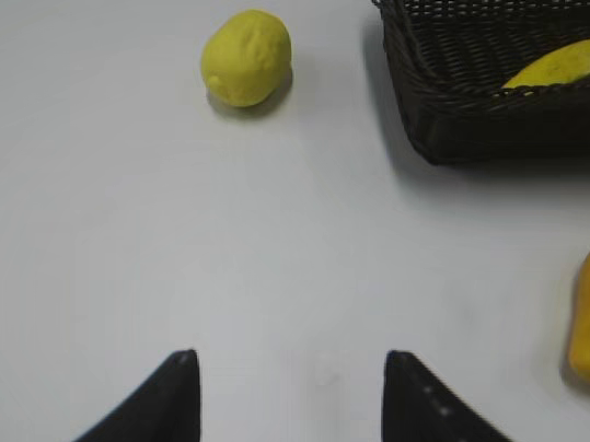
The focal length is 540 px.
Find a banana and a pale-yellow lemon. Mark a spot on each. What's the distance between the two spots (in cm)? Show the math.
Banana: at (576, 64), depth ≈ 39.5 cm
Pale-yellow lemon: at (245, 59), depth ≈ 38.4 cm
Difference in the image plane ≈ 24.0 cm
Depth difference = 39.5 − 38.4 = 1.1 cm
Straight-line distance = √(difference in the image plane² + depth difference²) = √(24.0² + 1.1²) = 24.0 cm
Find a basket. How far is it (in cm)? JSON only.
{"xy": [477, 109], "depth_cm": 32.0}
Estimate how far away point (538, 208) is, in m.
0.393
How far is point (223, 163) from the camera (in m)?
0.406
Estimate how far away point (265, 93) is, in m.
0.411
